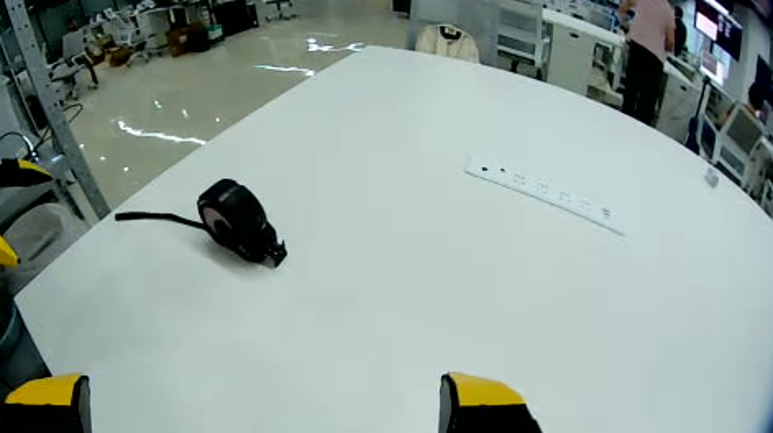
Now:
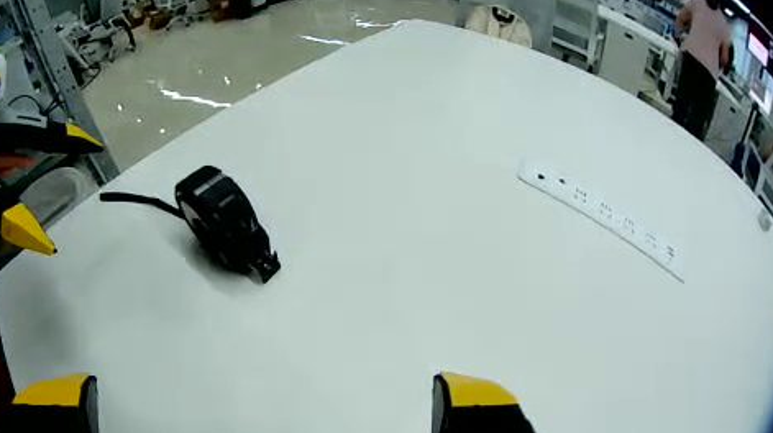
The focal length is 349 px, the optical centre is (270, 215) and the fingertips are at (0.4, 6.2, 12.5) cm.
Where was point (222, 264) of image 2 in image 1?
[242, 255]
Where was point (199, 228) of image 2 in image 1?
[220, 229]
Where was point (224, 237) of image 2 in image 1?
[244, 232]
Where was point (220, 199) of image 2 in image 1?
[240, 202]
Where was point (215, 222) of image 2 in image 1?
[237, 221]
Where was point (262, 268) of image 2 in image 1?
[274, 255]
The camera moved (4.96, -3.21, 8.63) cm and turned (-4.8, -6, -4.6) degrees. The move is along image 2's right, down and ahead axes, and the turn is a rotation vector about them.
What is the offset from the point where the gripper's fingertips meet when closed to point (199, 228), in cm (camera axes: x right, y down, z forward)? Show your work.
In image 1: (220, 229)
Lens distortion: small
Corrected for the turn = (220, 229) rotated by (4.8, 6, 4.6) degrees = (257, 197)
Disparity in x = 257 − 199 = 58 px
Pixels from centre = 257 − 270 = -13 px
Depth = (focal length × move right − pixels from centre × move ahead) / disparity = (349 × 4.96 − (-13) × 8.63) / 58 = (1731.04 − (-112.19)) / 58 = 1843.23 / 58 = 31.8 cm
Right of the camera ≈ -6.6 cm
Down from the camera ≈ 1.2 cm
From the fingertips = (right, down, depth) − fingertips = (-6.6, 1.2, 31.8) − (0.4, 6.2, 12.5) = (-7.0, -5.0, 19.3) cm
Between the fingers? no
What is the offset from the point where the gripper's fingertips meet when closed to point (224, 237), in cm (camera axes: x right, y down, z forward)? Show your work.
In image 1: (244, 232)
Lens distortion: small
Corrected for the turn = (244, 232) rotated by (4.8, 6, 4.6) degrees = (280, 202)
Disparity in x = 280 − 224 = 56 px
Pixels from centre = 280 − 270 = 10 px
Depth = (focal length × move right − pixels from centre × move ahead) / disparity = (349 × 4.96 − 10 × 8.63) / 56 = (1731.04 − 86.3) / 56 = 1644.74 / 56 = 29.4 cm
Right of the camera = (x − centre x) × depth / focal length = (224 − 270) × 29.4 / 349 = -3.9 cm
Down from the camera = (y − centre y) × depth / focal length = (237 − 215) × 29.4 / 349 = 1.9 cm
From the fingertips = (right, down, depth) − fingertips = (-3.9, 1.9, 29.4) − (0.4, 6.2, 12.5) = (-4.3, -4.3, 16.9) cm
Between the fingers? no
